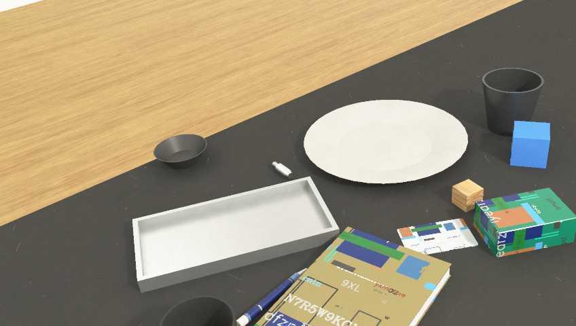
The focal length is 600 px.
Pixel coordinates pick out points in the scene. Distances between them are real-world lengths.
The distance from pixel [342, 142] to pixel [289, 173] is 11.8 centimeters.
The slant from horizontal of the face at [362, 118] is 17°.
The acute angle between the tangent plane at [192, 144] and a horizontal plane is 52°.
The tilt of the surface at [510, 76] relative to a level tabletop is 80°.
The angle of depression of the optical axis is 33°.
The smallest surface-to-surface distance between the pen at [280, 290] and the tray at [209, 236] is 3.6 centimeters.
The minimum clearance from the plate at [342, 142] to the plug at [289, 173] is 3.3 centimeters.
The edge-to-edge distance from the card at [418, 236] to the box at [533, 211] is 0.8 centimeters.
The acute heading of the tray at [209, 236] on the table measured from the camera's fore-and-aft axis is 79°.
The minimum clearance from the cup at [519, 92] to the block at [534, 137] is 2.6 centimeters.
